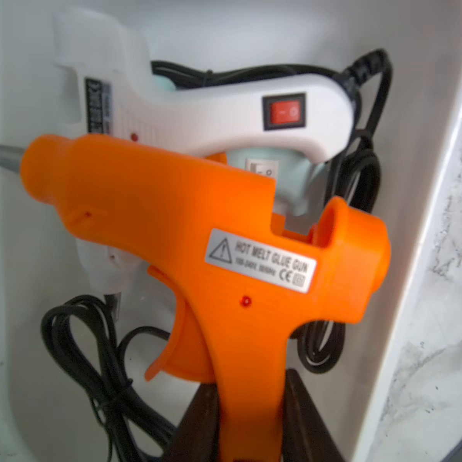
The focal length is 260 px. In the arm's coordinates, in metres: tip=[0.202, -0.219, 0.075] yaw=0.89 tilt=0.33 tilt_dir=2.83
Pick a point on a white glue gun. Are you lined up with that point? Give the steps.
White glue gun: pixel (208, 107)
Spot straight below the gripper: (247, 381)
Gap right in the picture ≈ -0.014 m
Gap up in the picture ≈ 0.092 m
Picture right, in the arm's axes = (cos(yaw), sin(yaw)) = (cos(0.89), sin(0.89)) = (0.629, 0.777)
Picture up, in the arm's axes = (-sin(yaw), cos(yaw)) = (-0.777, 0.629)
Move = gap right × picture right + gap up × picture up = -0.014 × (0.629, 0.777) + 0.092 × (-0.777, 0.629) = (-0.080, 0.047) m
New position = tip + move = (0.202, -0.219) + (-0.080, 0.047) = (0.122, -0.172) m
Length of the move = √((-0.080)² + 0.047²) = 0.093 m
Lined up (within 0.02 m)? 0.093 ≥ 0.02, so no
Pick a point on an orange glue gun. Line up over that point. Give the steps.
Orange glue gun: pixel (168, 208)
Spot straight below the gripper: (247, 381)
Gap right in the picture ≈ -0.018 m
Gap up in the picture ≈ 0.062 m
Picture right, in the arm's axes = (cos(yaw), sin(yaw)) = (cos(0.89), sin(0.89)) = (0.629, 0.777)
Picture up, in the arm's axes = (-sin(yaw), cos(yaw)) = (-0.777, 0.629)
Move = gap right × picture right + gap up × picture up = -0.018 × (0.629, 0.777) + 0.062 × (-0.777, 0.629) = (-0.059, 0.025) m
New position = tip + move = (0.202, -0.219) + (-0.059, 0.025) = (0.143, -0.194) m
Length of the move = √((-0.059)² + 0.025²) = 0.064 m
Lined up before the move (within 0.02 m)? 0.064 ≥ 0.02, so no
